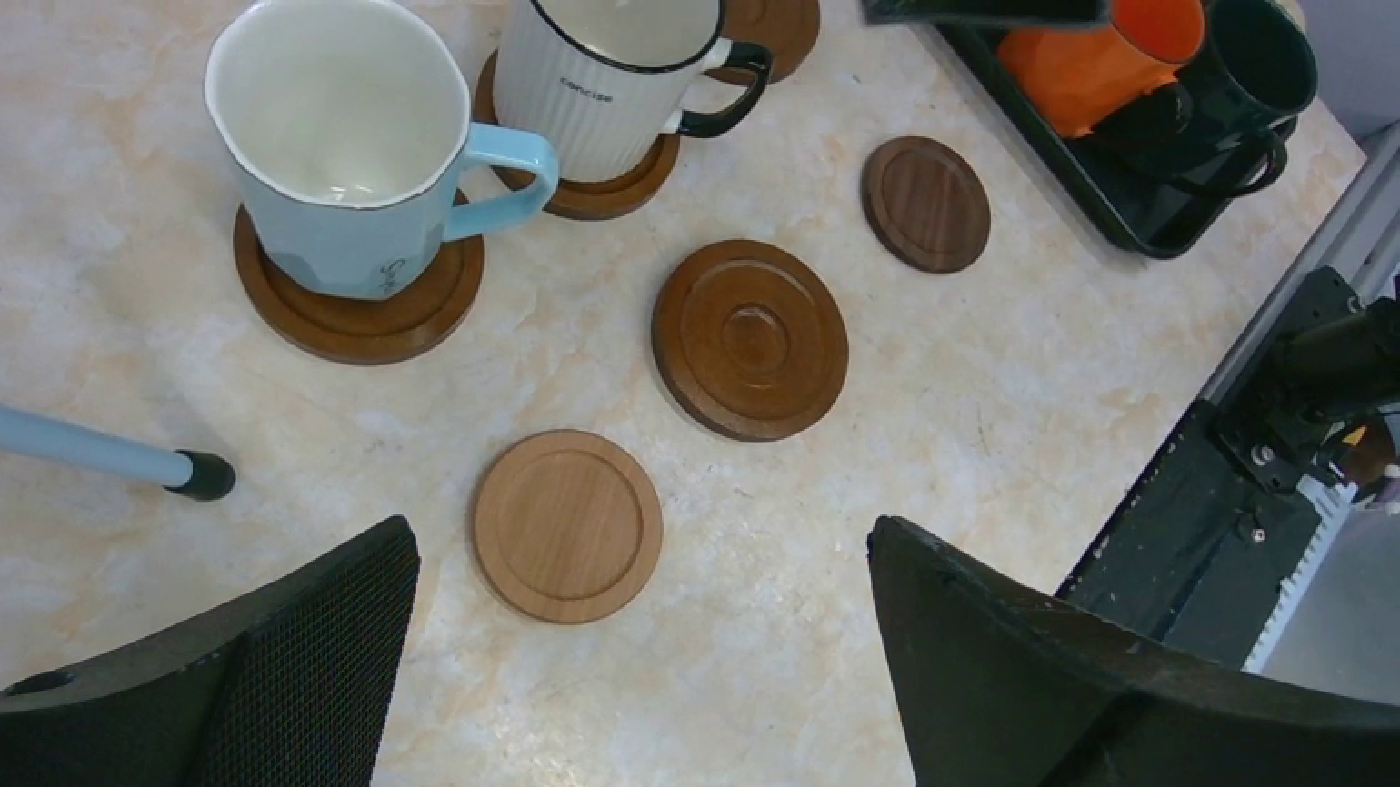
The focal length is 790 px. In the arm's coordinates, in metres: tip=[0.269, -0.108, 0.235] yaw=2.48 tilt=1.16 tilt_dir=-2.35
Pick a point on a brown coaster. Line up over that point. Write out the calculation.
Brown coaster: pixel (750, 337)
Going straight down, the gripper lands at: (516, 607)
Gap right in the picture ≈ 0.116 m
Gap up in the picture ≈ 0.142 m
Picture right, in the arm's axes = (cos(yaw), sin(yaw)) = (cos(2.48), sin(2.48)) = (-0.789, 0.614)
Picture up, in the arm's axes = (-sin(yaw), cos(yaw)) = (-0.614, -0.789)
Move = gap right * picture right + gap up * picture up = 0.116 * (-0.789, 0.614) + 0.142 * (-0.614, -0.789) = (-0.179, -0.041) m
New position = tip + move = (0.269, -0.108) + (-0.179, -0.041) = (0.090, -0.149) m
Distance to move = sqrt((-0.179)^2 + (-0.041)^2) = 0.184 m
Lined up before the move (within 0.02 m)? 0.184 >= 0.02, so no
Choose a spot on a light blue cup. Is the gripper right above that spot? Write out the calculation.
Light blue cup: pixel (337, 89)
Going straight down, the gripper lands at: (516, 607)
Gap right in the picture ≈ -0.088 m
Gap up in the picture ≈ 0.188 m
Picture right, in the arm's axes = (cos(yaw), sin(yaw)) = (cos(2.48), sin(2.48)) = (-0.789, 0.614)
Picture up, in the arm's axes = (-sin(yaw), cos(yaw)) = (-0.614, -0.789)
Move = gap right * picture right + gap up * picture up = -0.088 * (-0.789, 0.614) + 0.188 * (-0.614, -0.789) = (-0.046, -0.202) m
New position = tip + move = (0.269, -0.108) + (-0.046, -0.202) = (0.223, -0.310) m
Distance to move = sqrt((-0.046)^2 + (-0.202)^2) = 0.207 m
Lined up (within 0.02 m)? 0.207 >= 0.02, so no
